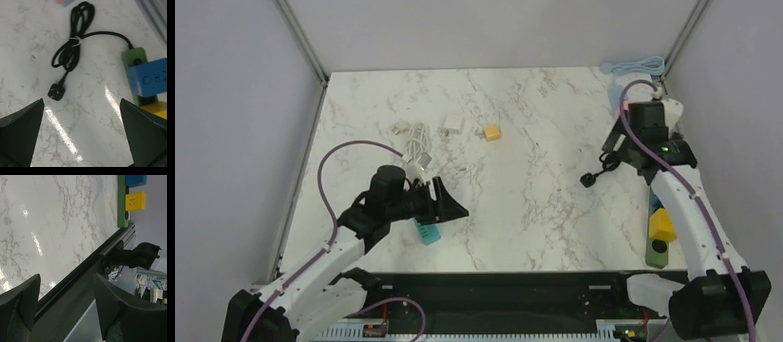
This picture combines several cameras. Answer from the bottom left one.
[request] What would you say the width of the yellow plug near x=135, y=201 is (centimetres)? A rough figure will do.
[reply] 7cm
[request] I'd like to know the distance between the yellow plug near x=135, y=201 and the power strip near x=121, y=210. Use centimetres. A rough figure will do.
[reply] 6cm
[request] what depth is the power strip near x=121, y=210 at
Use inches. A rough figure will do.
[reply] 21in
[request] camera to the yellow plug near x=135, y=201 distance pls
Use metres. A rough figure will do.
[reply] 0.50m
